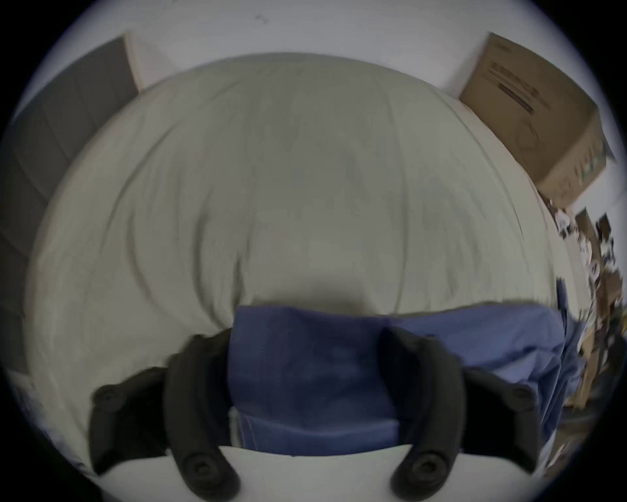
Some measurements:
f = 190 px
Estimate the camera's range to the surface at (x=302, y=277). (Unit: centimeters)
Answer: roughly 9.8 centimetres
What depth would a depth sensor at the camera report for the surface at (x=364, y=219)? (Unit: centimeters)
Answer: roughly 11.5 centimetres
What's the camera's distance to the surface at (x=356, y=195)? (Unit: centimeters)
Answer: roughly 12.2 centimetres
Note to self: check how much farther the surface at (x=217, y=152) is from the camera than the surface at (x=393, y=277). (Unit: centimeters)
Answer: roughly 3.0 centimetres
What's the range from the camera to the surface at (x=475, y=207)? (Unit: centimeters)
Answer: roughly 13.6 centimetres
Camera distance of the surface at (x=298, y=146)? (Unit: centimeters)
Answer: roughly 13.9 centimetres
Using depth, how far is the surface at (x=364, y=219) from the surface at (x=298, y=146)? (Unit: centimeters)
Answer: roughly 8.4 centimetres
